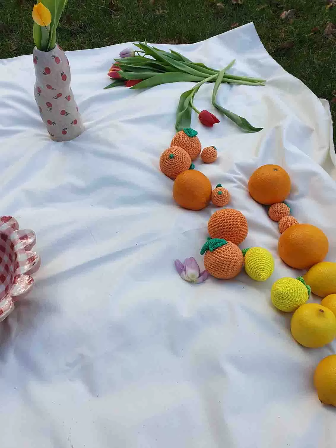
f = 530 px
Planning a pinch grasp: is the yellow lemon at pixel (289, 293) narrower than the 3 centimeters finger gap? Write 1 for yes and 0 for no.
Answer:
0
Tell me if the small crochet orange at pixel (222, 258) is wider than 5 centimeters. Write 1 for yes and 0 for no.
Answer:
1
What does the ceramic vase measure across in cm?
Answer:
Side to side, the width of the ceramic vase is about 7.2 centimeters.
I need the length of the ceramic vase. Answer in cm.
Answer:
The actual length of the ceramic vase is close to 17.7 centimeters.
